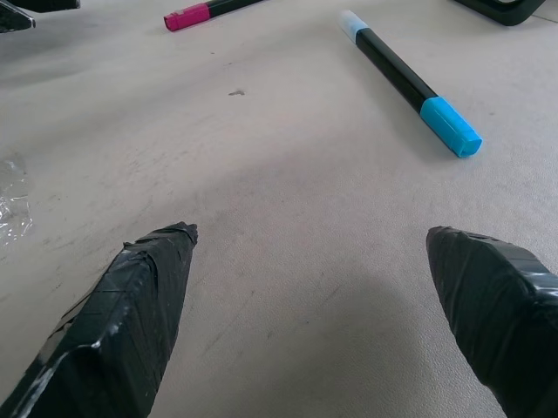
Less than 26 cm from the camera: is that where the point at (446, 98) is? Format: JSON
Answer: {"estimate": true}
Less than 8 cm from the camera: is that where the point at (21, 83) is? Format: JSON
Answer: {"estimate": false}
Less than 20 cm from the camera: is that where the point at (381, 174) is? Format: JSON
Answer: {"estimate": true}
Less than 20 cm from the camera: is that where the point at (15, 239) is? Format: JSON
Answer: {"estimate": true}
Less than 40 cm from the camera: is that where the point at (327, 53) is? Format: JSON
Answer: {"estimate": true}
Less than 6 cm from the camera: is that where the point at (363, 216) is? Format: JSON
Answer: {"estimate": false}
